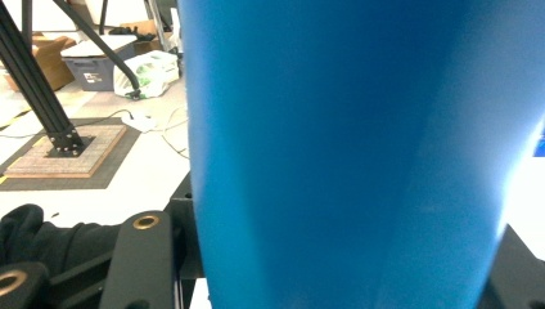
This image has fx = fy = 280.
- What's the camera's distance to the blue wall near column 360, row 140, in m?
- roughly 0.045 m
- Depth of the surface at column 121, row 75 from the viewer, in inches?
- roughly 83.5 in
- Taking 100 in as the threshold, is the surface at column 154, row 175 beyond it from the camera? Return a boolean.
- false
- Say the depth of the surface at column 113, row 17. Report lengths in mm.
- roughly 3094 mm
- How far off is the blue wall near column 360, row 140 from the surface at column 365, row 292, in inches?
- roughly 1.3 in
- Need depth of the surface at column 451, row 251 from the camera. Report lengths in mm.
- roughly 54 mm
